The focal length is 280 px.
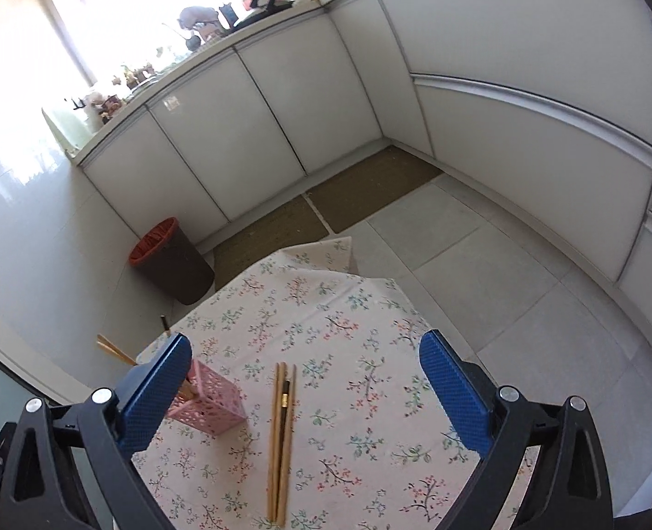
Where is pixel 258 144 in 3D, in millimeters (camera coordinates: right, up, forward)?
(-265, 481, 1046)

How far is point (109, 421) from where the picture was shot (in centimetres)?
5.3

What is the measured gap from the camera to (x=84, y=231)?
732 millimetres

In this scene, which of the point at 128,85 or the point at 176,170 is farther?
the point at 128,85

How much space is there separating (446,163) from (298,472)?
3.086ft

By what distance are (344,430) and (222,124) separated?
3.491ft

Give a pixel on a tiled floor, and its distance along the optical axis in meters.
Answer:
[496, 265], 0.646 meters

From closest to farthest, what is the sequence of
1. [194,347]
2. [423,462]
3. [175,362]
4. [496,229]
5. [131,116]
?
[175,362] → [423,462] → [194,347] → [496,229] → [131,116]

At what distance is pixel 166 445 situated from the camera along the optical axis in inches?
14.26

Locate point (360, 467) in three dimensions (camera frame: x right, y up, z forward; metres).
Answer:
(0.044, -0.231, 0.264)

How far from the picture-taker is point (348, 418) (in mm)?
314

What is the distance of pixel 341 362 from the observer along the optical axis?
0.37 m

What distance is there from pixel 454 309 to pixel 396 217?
1.316ft

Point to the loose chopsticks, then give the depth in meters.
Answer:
(281, 435), 0.322 meters

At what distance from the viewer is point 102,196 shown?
0.91 meters

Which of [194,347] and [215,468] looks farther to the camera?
[194,347]

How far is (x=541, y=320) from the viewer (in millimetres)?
498

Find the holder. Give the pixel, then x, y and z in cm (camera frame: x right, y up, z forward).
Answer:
[212,401], at (-14.2, -17.6, 31.2)

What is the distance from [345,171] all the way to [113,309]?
3.642ft

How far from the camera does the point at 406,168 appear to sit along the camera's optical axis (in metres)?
1.08
